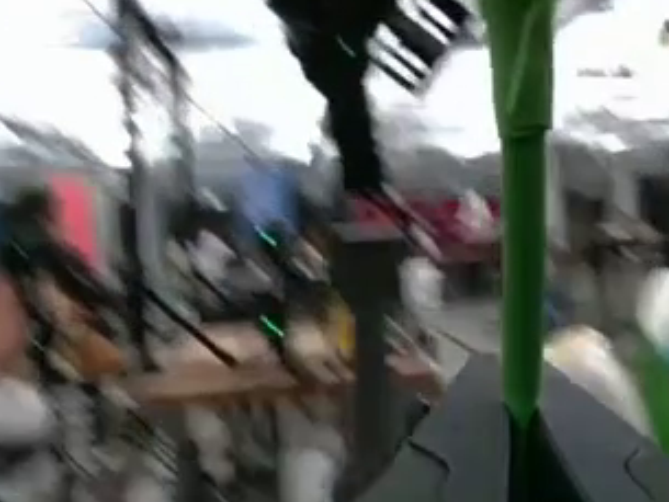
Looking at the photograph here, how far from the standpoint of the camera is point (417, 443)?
7.4 centimetres

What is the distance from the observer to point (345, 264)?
2.300 ft

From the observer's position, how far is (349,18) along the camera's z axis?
0.381m

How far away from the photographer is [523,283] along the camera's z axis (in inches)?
3.27

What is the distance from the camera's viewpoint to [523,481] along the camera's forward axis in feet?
0.264

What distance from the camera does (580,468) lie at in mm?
67

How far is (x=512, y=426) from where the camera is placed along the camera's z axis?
0.081m

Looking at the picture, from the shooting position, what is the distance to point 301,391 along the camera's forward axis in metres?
1.858

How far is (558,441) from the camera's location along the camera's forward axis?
0.073 m
